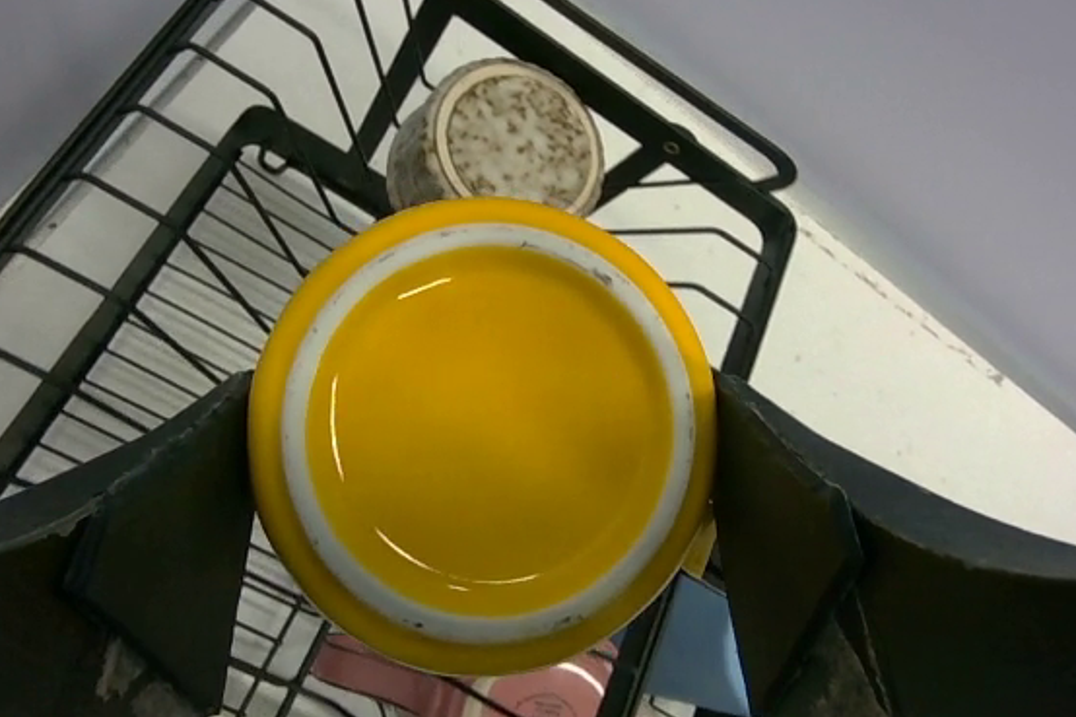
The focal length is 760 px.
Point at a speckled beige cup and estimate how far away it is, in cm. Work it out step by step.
Position in the image: (494, 138)
Opposite edges: (400, 132), (599, 138)
Apparent size = √((599 − 400)² + (138 − 132)²) = 199 px
Actual size ≈ 6.8 cm
Distance from the camera = focal length × actual size ÷ apparent size = 760 × 6.8 ÷ 199 = 26.0 cm
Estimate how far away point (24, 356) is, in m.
0.384
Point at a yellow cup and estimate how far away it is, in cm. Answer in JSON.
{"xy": [480, 410], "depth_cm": 12.4}
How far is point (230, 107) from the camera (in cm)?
45.1
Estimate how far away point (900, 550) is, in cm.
6.7
